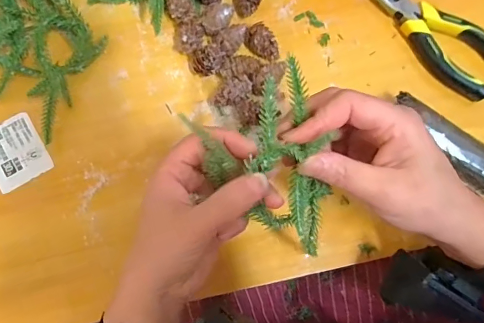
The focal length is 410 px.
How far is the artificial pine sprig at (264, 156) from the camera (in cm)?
26.0
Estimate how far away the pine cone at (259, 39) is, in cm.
36.5
